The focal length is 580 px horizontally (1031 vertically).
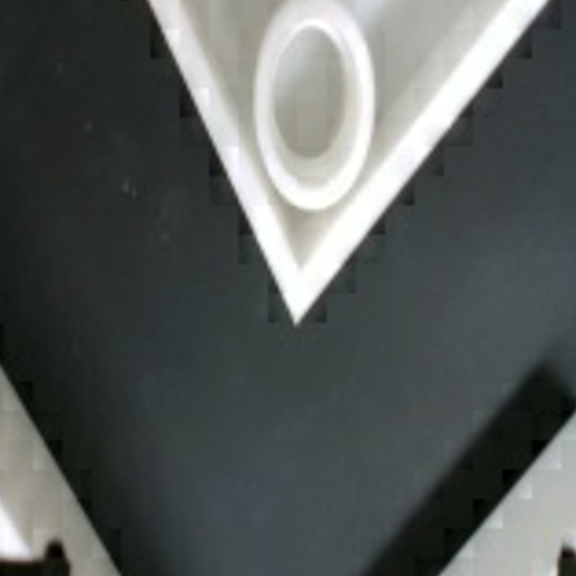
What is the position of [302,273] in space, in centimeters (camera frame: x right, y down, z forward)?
(0.4, -0.2, 15.7)

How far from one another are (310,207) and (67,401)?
95mm

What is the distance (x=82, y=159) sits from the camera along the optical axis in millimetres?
180

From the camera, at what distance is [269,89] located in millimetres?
157

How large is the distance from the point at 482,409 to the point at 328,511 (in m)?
0.057

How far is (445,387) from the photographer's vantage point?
0.657ft

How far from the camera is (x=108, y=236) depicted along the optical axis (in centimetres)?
18.5

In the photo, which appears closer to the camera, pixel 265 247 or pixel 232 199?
pixel 265 247

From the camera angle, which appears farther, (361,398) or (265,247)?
(361,398)

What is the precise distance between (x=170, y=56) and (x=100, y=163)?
0.096 ft

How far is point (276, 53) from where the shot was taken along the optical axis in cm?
15.7

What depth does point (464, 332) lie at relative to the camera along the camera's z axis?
198 millimetres

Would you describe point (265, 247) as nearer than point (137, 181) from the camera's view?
Yes

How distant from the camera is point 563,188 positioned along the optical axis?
192 millimetres

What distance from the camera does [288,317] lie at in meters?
0.193

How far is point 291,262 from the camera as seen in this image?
0.157 meters

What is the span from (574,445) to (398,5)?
0.102 metres

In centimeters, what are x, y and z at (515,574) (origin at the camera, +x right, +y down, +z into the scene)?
(7.4, 5.2, 19.2)

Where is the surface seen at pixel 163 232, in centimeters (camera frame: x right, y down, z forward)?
(-4.0, -1.0, 18.6)

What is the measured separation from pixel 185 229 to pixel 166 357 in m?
0.026

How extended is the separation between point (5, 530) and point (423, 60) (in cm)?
15.0
